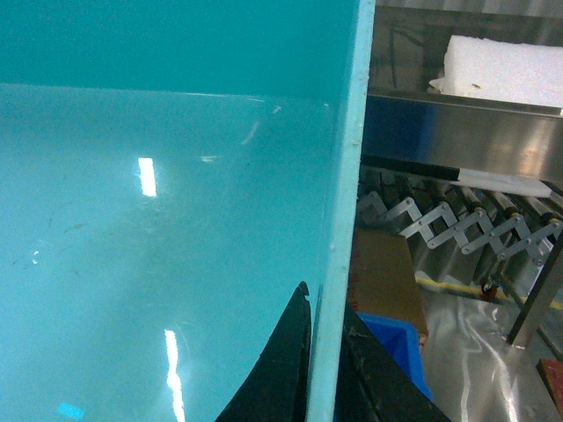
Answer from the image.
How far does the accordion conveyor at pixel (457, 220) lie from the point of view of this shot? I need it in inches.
45.1 inches.
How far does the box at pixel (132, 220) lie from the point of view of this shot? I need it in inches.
6.9 inches.
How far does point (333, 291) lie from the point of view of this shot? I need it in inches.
2.8 inches.
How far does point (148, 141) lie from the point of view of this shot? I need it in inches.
7.4 inches.
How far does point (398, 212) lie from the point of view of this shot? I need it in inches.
46.2 inches.
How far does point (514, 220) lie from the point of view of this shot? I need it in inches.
43.1 inches.
